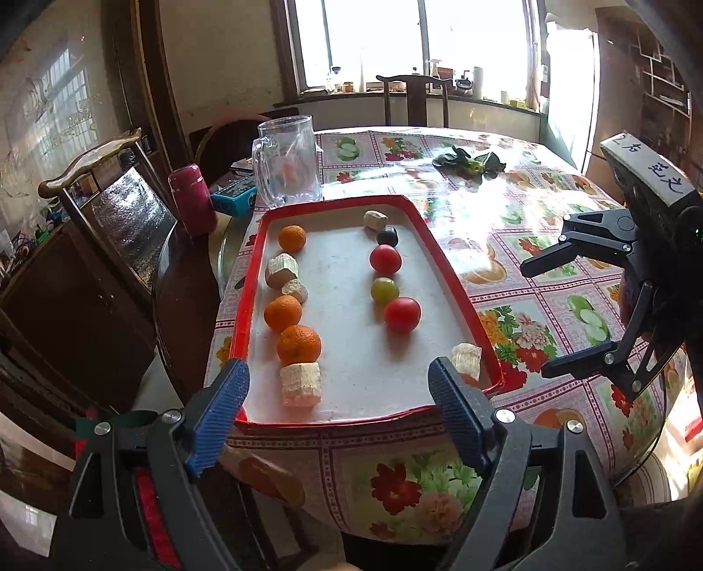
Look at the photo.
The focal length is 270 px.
How far apart, point to point, are pixel <486, 298> and pixel <190, 365>? Answer in cm. 33.4 centimeters.
farther from camera: pixel <497, 363> than pixel <236, 335>? Return a boolean. False
How far from pixel <497, 363> is pixel <331, 389>? Answer in cm. 13.3 centimeters.
Is pixel <331, 389> further back in the scene than pixel <332, 93>? Return a boolean. False
Pixel <190, 365> is how far from the camera? Answer in cm. 26.4 centimeters.
Does pixel <486, 298> appear deeper in the image than pixel <164, 284>? Return a boolean. False
What's the 3D distance pixel <332, 93> to pixel <164, 284>? Answer in cm. 162.1 centimeters.
